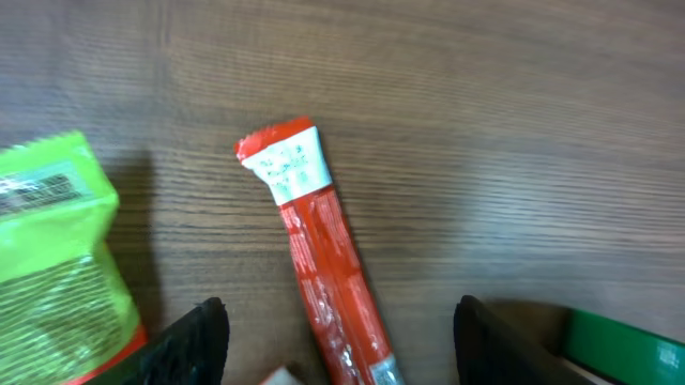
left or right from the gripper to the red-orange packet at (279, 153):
left
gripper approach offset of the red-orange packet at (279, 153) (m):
0.061
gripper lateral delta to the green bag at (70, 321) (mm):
87 to the left
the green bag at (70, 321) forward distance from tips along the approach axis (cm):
1.0
